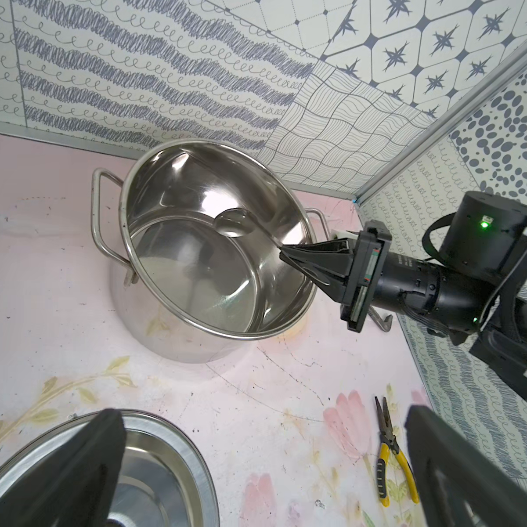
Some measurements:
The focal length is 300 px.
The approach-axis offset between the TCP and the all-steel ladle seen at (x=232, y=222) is 17 inches.
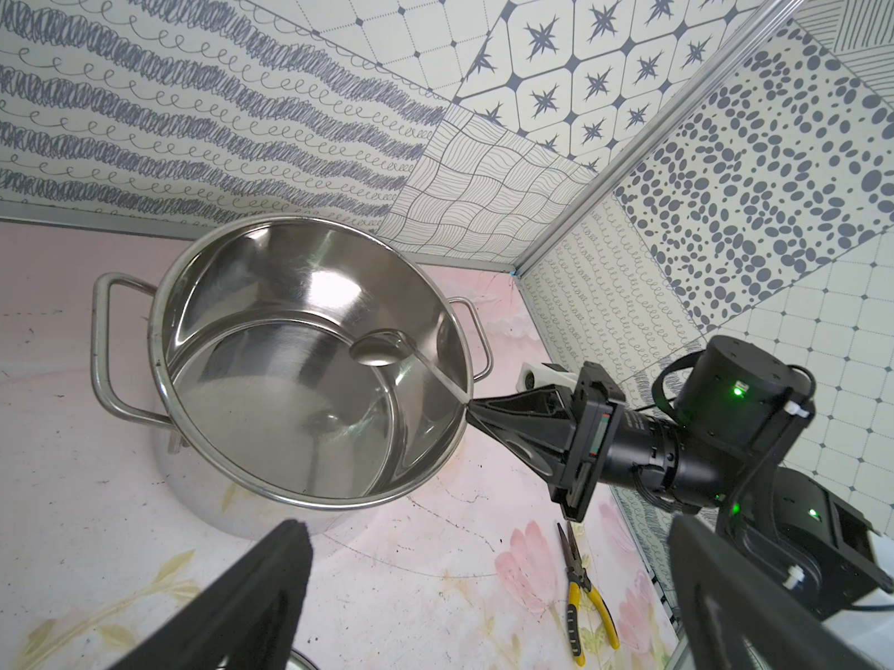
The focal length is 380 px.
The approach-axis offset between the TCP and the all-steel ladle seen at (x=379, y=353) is 12 inches.
